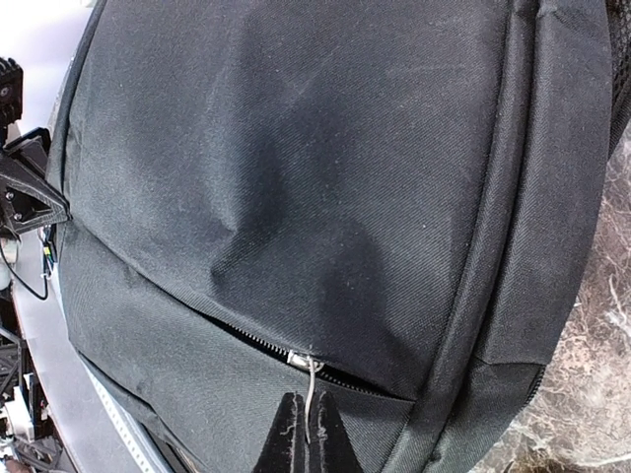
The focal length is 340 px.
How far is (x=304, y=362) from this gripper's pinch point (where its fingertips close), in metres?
0.03

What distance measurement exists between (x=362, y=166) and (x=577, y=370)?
0.15 metres

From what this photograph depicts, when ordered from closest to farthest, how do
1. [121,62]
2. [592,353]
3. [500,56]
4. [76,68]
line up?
[500,56] < [592,353] < [121,62] < [76,68]

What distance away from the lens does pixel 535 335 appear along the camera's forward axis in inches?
3.76

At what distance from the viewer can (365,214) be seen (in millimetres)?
114

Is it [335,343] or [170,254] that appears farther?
[170,254]

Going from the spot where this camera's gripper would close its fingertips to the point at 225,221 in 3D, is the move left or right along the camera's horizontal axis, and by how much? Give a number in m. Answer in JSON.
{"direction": "left", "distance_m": 0.033}

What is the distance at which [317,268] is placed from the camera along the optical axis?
12.2cm

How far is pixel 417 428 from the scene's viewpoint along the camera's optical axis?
0.10m

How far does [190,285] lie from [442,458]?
0.13m

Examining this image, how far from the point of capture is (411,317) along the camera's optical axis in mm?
107

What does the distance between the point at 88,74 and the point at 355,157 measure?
0.19 meters

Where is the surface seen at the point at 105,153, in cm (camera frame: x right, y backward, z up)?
(-11.6, -16.7, 4.8)

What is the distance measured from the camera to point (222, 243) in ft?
0.44

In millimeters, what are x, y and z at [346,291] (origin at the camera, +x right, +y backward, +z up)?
(14, -116, -19)

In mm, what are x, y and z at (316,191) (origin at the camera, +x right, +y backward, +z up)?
(4, -122, 16)

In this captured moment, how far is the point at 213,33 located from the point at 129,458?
0.50 m

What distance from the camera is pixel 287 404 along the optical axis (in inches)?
3.26

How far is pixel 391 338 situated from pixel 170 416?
0.15 metres

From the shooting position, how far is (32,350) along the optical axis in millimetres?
625

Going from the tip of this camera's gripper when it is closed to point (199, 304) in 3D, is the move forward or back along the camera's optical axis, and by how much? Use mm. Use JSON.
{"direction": "forward", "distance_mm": 50}

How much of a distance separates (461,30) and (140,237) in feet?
0.55

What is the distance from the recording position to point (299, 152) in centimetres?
12.4

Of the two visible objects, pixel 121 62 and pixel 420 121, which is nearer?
pixel 420 121

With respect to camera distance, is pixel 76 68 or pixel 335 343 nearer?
pixel 335 343

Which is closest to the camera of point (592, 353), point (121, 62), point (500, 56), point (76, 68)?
point (500, 56)

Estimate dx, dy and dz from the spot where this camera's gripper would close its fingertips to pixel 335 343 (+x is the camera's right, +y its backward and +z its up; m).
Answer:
(0.010, -0.022, 0.014)
